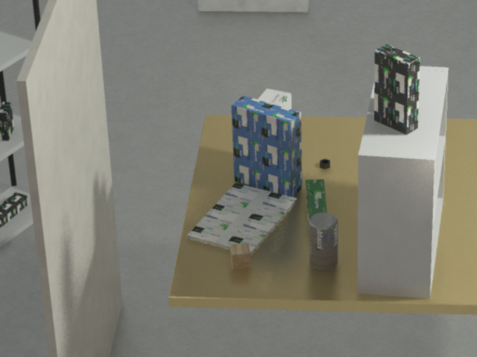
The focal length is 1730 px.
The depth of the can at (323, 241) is 3.92 metres.
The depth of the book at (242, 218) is 4.15 metres.
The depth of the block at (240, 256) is 3.97 metres.
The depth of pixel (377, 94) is 3.77 metres.
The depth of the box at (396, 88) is 3.72 metres.
